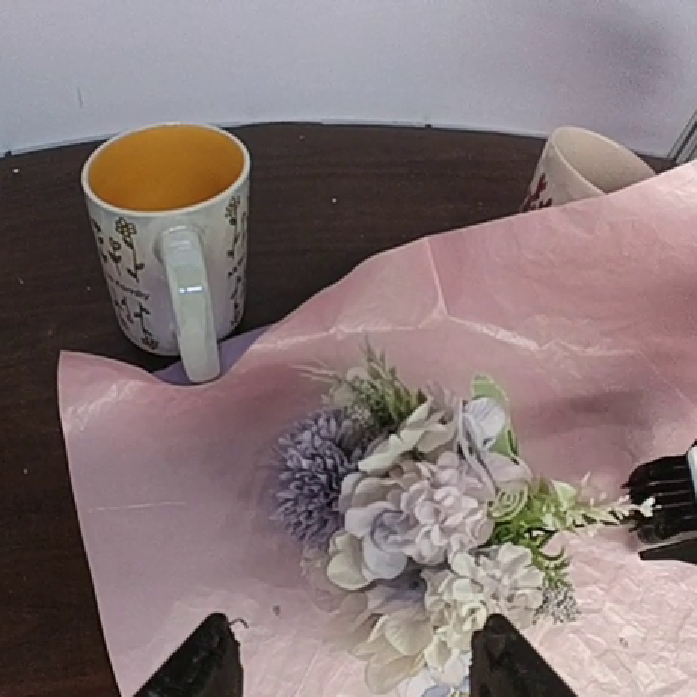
- To drag the cream mug located at (165, 187) toward the centre of the photo, which way should it be pulled, left or right?
- Right.
- Would someone who claims the cream mug located at (165, 187) lies right of the image centre be mistaken?
- Yes.
